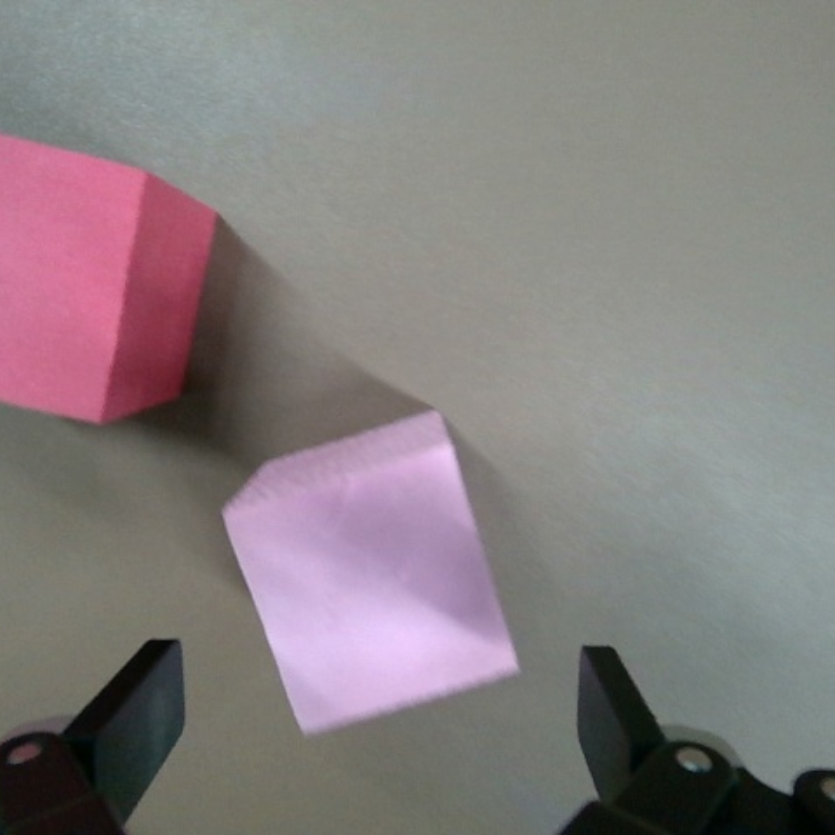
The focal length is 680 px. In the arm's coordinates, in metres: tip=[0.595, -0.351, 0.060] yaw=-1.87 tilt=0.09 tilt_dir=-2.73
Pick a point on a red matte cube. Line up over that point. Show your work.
Red matte cube: pixel (21, 263)
Spot straight below the gripper: (382, 674)
Offset right in the image ≈ -0.078 m
Offset up in the image ≈ 0.101 m
Image right, in the arm's axes = (cos(yaw), sin(yaw)) = (cos(-1.87), sin(-1.87)) = (-0.295, -0.956)
Image up, in the arm's axes = (-sin(yaw), cos(yaw)) = (0.956, -0.295)
Move = offset right · image right + offset up · image up = -0.078 · (-0.295, -0.956) + 0.101 · (0.956, -0.295) = (0.120, 0.045) m
Goal = tip + move = (0.595, -0.351) + (0.120, 0.045) = (0.715, -0.306) m
Length of the move = √(0.120² + 0.045²) = 0.128 m
Lined up before the move (within 0.02 m)? 0.128 ≥ 0.02, so no
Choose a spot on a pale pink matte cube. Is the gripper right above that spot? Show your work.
Pale pink matte cube: pixel (371, 567)
Spot straight below the gripper: (382, 674)
Offset right in the image ≈ -0.002 m
Offset up in the image ≈ 0.028 m
Image right, in the arm's axes = (cos(yaw), sin(yaw)) = (cos(-1.87), sin(-1.87)) = (-0.295, -0.956)
Image up, in the arm's axes = (-sin(yaw), cos(yaw)) = (0.956, -0.295)
Move = offset right · image right + offset up · image up = -0.002 · (-0.295, -0.956) + 0.028 · (0.956, -0.295) = (0.027, -0.006) m
Goal = tip + move = (0.595, -0.351) + (0.027, -0.006) = (0.622, -0.357) m
Length of the move = √(0.027² + (-0.006)²) = 0.028 m
Lined up (within 0.02 m)? 0.028 ≥ 0.02, so no
